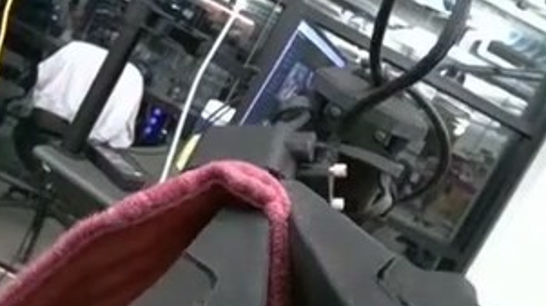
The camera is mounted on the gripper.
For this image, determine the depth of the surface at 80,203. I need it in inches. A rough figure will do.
48
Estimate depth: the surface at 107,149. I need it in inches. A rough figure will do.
54
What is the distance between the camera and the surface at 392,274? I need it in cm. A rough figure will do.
7
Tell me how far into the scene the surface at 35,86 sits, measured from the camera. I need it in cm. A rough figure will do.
312
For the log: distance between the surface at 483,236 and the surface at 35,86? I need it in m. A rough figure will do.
2.84
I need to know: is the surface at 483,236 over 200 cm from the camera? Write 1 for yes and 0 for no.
1
